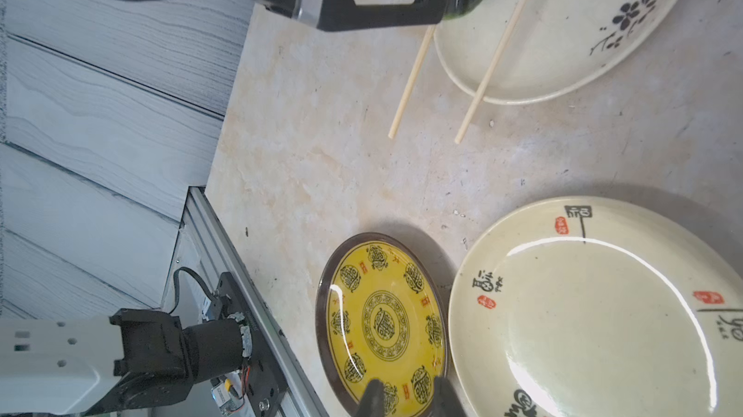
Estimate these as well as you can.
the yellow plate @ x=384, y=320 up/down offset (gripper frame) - 4.5 in down
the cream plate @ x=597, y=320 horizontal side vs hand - right
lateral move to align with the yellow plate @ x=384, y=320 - 0.9 in to the left
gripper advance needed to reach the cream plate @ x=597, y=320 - 2.6 in
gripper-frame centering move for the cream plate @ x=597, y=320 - 4.1 in to the right / 1.7 in down
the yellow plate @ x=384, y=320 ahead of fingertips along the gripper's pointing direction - 5.4 in
